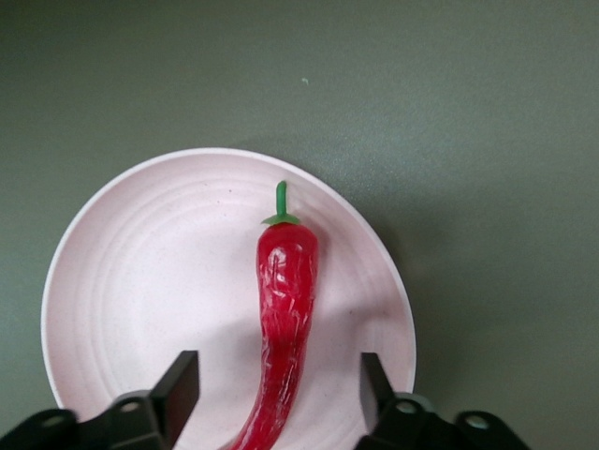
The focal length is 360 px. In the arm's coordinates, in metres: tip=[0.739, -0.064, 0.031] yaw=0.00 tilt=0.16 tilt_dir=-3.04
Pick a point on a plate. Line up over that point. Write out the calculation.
Plate: pixel (151, 280)
Spot straight below the gripper: (283, 358)
Error right in the image ≈ -0.080 m
Error up in the image ≈ 0.030 m
Image right, in the arm's axes = (cos(yaw), sin(yaw)) = (cos(0.00), sin(0.00)) = (1.000, 0.000)
Image up, in the arm's axes = (-sin(yaw), cos(yaw)) = (0.000, 1.000)
Move = error right × image right + error up × image up = -0.080 × (1.000, 0.000) + 0.030 × (0.000, 1.000) = (-0.080, 0.030) m
Goal = tip + move = (0.739, -0.064) + (-0.080, 0.030) = (0.659, -0.034) m
Distance to move = √((-0.080)² + 0.030²) = 0.085 m
Lined up before moving (within 0.02 m)? 0.085 ≥ 0.02, so no
